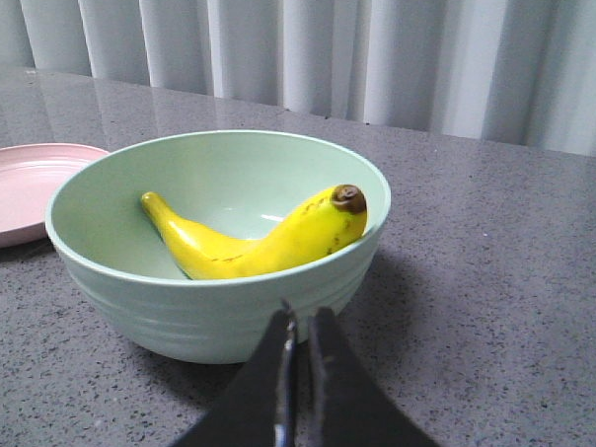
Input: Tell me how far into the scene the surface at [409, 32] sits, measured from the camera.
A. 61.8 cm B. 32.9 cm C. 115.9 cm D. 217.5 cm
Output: A
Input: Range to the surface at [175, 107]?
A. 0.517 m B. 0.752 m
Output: B
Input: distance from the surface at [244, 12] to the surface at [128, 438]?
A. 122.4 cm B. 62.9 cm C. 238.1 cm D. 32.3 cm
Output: B
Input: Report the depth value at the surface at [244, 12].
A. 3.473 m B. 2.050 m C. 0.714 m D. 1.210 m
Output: C
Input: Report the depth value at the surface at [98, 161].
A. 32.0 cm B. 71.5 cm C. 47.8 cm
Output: A
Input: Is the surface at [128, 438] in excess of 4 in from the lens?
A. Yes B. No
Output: A
